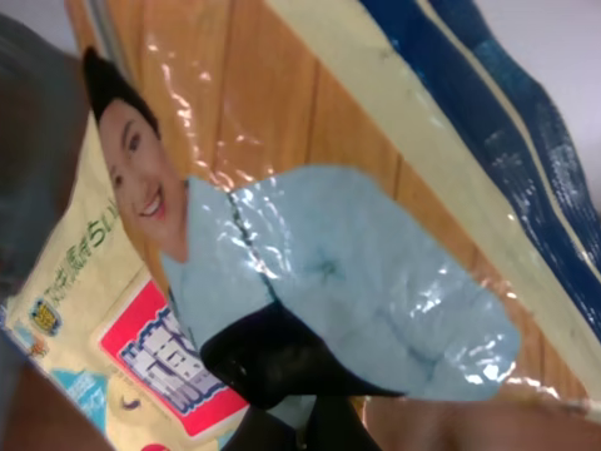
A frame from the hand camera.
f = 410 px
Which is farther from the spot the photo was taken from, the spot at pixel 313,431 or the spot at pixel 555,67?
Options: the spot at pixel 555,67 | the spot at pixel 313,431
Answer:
the spot at pixel 555,67
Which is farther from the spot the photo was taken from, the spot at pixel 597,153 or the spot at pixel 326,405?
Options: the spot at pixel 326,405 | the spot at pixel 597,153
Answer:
the spot at pixel 597,153
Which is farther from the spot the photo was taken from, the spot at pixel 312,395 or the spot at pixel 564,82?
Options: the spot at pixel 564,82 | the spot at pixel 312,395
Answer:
the spot at pixel 564,82
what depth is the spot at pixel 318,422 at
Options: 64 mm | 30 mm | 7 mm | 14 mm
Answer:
64 mm
